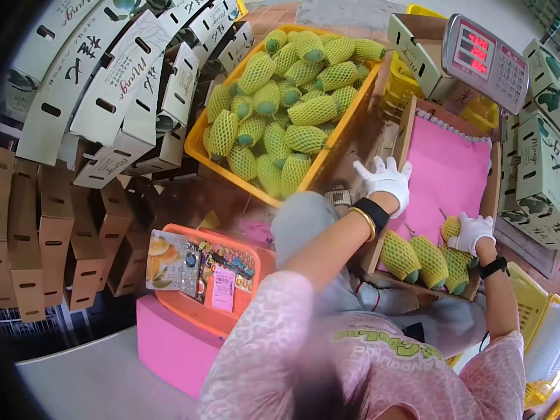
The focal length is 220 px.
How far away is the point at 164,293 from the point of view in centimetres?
64.9

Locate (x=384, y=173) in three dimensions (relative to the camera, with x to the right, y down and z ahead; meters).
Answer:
(0.190, -0.068, 0.356)

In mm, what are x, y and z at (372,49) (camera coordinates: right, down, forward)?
(252, -474, 455)

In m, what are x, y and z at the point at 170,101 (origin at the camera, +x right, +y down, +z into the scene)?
(-0.303, -0.285, 0.468)

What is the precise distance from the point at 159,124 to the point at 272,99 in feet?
1.068

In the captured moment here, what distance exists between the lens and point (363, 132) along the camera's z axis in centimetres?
81.7

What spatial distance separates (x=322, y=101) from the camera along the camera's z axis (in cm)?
47.3

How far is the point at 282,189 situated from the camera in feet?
1.895

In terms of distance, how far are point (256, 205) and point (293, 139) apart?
386 mm

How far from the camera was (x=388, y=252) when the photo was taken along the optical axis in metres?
0.389

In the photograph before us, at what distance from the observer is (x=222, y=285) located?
2.086 feet

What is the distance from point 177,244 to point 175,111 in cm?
42.7

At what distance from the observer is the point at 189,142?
0.591 metres

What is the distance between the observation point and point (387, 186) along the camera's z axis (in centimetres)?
31.9

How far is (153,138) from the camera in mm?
432

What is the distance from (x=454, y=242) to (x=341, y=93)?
0.480m
